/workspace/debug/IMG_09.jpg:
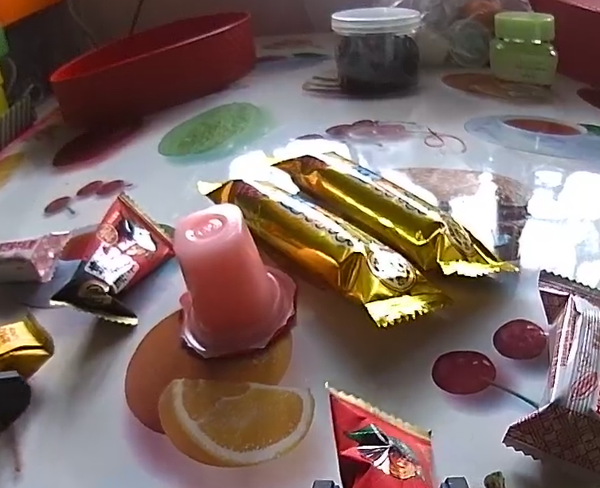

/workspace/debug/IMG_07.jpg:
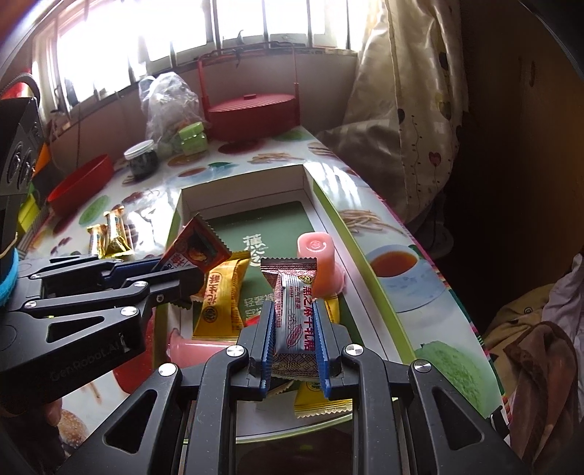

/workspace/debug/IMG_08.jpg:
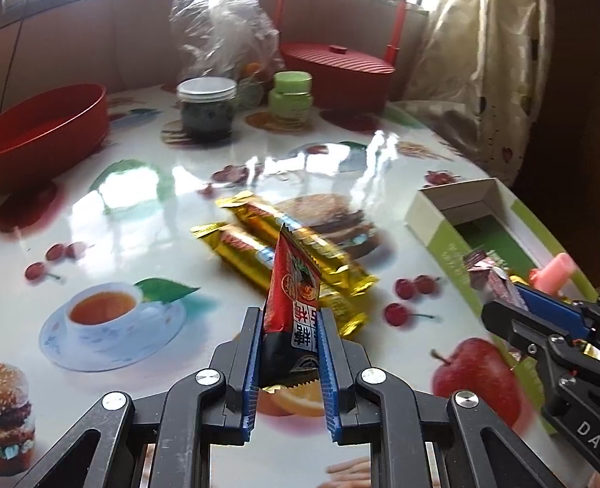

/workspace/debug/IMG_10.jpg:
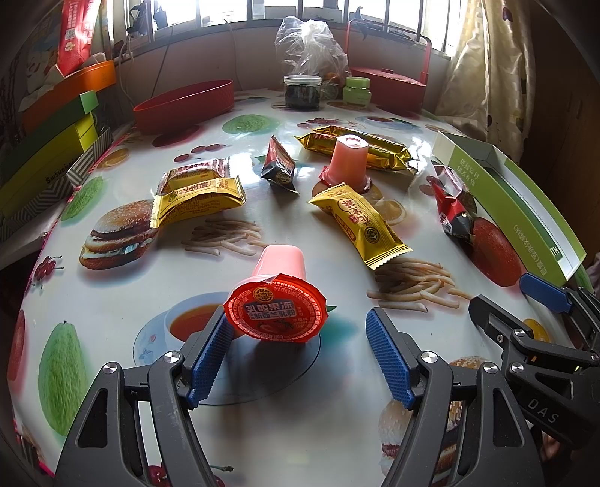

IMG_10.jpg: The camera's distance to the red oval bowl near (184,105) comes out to 292 mm.
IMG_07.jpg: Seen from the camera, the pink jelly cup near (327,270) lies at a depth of 151 mm.
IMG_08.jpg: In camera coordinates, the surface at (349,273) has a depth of 204 mm.
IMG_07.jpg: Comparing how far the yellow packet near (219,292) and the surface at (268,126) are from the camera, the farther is the surface at (268,126).
